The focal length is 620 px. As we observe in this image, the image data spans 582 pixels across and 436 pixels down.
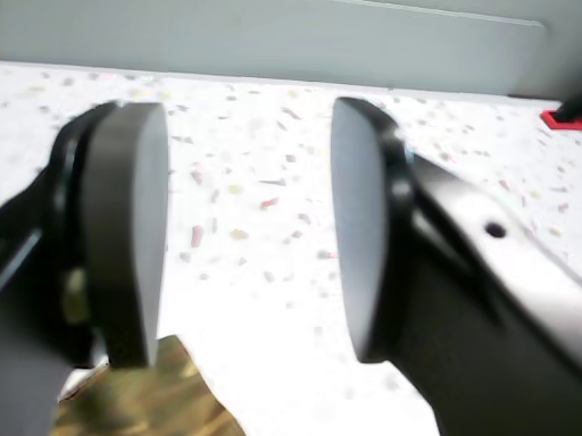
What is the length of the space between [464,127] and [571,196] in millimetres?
122

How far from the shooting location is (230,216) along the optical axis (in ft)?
1.538

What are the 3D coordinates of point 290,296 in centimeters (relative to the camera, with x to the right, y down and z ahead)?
(-0.2, 5.4, 44.7)

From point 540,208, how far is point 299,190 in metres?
0.248

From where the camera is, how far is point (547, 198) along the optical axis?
0.622 metres

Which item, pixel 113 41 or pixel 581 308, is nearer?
pixel 581 308

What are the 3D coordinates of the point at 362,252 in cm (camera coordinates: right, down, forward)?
(1.1, 0.5, 9.8)

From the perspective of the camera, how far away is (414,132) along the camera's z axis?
0.610m

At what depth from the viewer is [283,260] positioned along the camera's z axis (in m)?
0.464

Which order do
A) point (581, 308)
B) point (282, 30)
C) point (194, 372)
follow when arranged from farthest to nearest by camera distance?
point (282, 30) > point (194, 372) > point (581, 308)

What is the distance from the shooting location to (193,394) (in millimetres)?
379

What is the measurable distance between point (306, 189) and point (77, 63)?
223 millimetres

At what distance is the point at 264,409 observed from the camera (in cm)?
39.4

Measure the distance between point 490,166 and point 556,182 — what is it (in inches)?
2.98

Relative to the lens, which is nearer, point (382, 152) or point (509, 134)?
point (382, 152)

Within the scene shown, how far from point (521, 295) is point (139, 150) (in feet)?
0.170

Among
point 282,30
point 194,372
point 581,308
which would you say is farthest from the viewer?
point 282,30

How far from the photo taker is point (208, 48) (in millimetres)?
536

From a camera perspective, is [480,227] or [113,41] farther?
[113,41]

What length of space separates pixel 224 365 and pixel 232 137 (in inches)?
7.77

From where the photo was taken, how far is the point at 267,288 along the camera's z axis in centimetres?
44.5

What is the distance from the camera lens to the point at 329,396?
1.357ft

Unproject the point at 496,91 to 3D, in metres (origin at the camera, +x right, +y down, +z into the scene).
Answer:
(0.218, -0.137, 0.675)
